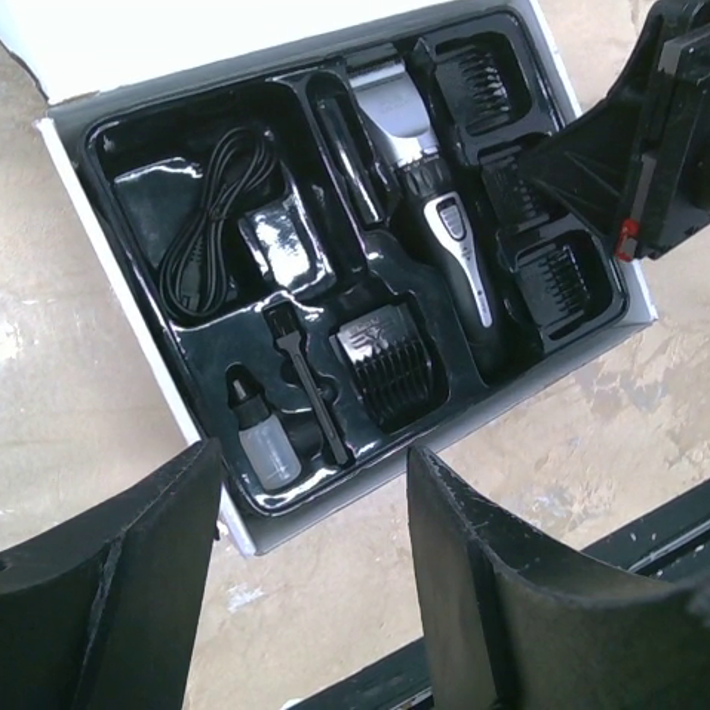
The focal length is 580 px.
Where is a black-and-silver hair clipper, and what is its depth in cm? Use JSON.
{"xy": [389, 98], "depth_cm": 31.0}
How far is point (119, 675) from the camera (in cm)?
7.9
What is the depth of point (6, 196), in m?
0.282
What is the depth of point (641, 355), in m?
0.416
